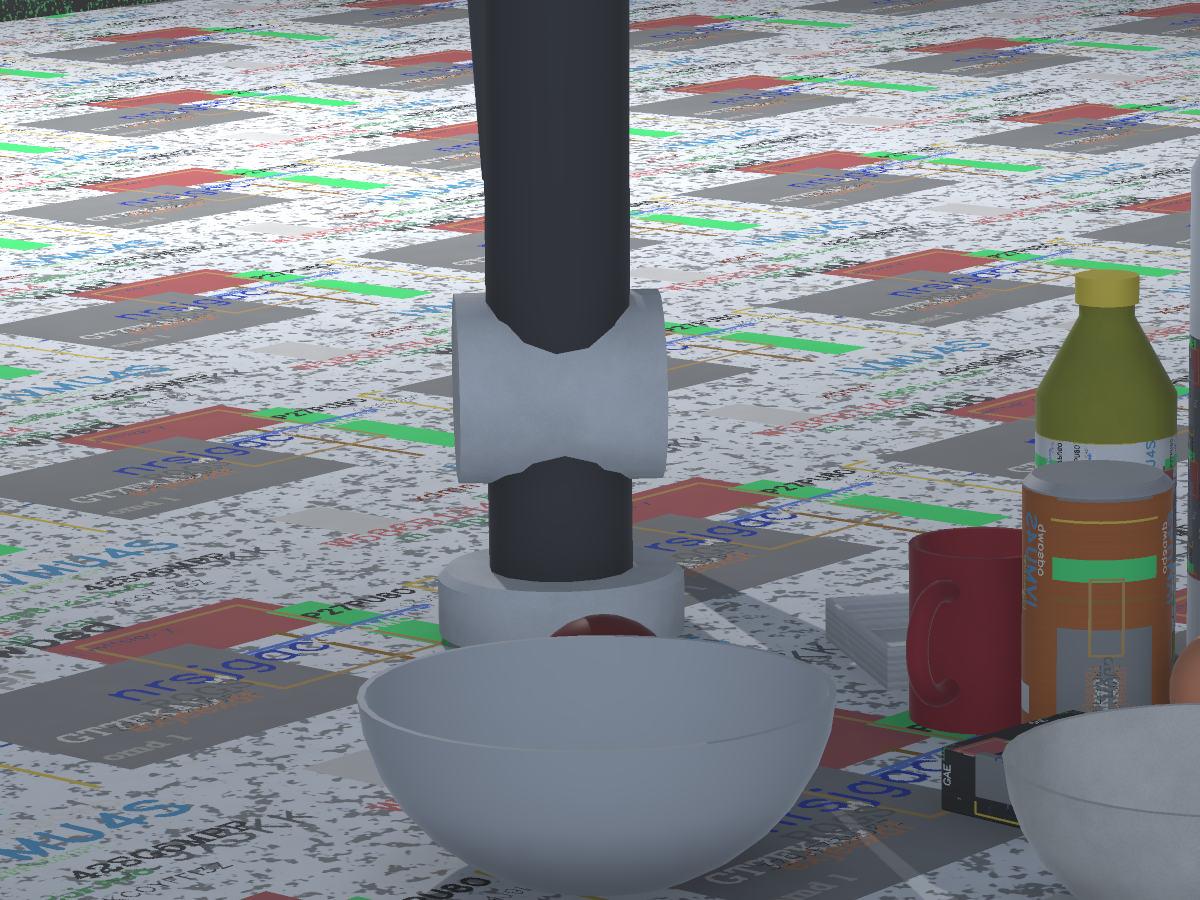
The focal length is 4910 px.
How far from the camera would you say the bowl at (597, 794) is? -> Approximately 1.90 metres.
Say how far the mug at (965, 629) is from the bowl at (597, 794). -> roughly 0.34 metres
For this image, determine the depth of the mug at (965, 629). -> Somewhere near 2.19 metres.
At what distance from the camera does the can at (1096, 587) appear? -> It's roughly 2.13 metres from the lens.
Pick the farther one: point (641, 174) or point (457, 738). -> The farther one is point (641, 174).
